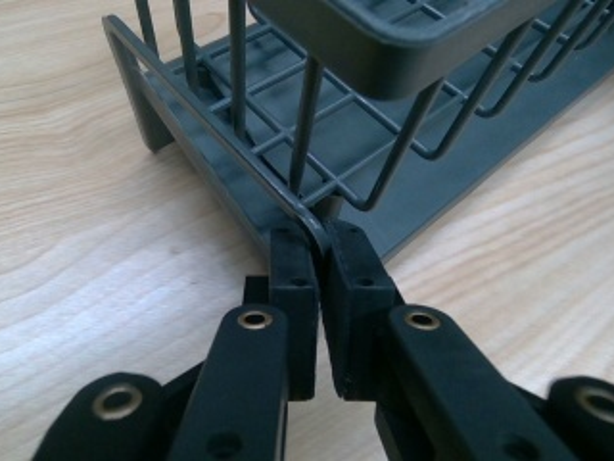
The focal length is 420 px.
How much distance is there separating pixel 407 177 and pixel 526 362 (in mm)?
74

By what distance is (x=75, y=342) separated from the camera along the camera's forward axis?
0.125 meters

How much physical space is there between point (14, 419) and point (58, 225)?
0.063 metres

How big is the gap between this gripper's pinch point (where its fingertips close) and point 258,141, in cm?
4.3

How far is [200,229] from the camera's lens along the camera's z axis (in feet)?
0.491

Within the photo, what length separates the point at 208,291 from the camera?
14.0 centimetres

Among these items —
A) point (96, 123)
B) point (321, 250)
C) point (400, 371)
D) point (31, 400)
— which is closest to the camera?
point (400, 371)

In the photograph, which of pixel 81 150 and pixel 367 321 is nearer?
pixel 367 321

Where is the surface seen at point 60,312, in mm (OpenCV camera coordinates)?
(-80, 26, 128)

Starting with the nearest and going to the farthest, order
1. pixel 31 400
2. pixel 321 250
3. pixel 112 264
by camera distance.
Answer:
pixel 321 250
pixel 31 400
pixel 112 264

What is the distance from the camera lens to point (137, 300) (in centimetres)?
13.4

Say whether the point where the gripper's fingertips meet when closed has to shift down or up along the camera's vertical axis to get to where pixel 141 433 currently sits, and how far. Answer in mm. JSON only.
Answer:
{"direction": "down", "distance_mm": 17}

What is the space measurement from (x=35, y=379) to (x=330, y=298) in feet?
0.316

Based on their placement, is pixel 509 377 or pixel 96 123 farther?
pixel 96 123

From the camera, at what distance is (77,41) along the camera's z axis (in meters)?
0.184

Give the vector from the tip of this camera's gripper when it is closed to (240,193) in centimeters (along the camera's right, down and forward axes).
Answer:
(-1.9, -1.8, 0.4)

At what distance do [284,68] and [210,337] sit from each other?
104 mm

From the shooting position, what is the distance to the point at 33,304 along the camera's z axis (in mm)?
128

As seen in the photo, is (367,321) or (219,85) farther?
(219,85)

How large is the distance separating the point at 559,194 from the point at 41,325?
201mm

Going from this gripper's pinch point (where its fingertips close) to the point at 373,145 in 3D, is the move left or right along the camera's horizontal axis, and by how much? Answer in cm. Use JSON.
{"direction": "right", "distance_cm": 2.3}

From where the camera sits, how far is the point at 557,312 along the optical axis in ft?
0.507

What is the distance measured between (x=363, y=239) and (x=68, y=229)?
4.21 inches

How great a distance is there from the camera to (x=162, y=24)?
198 millimetres

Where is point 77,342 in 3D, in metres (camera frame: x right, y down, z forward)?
(-0.072, 0.035, 0.125)

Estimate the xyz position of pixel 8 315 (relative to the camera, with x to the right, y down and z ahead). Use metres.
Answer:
(-0.095, 0.027, 0.125)

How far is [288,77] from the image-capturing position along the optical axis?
0.156 meters
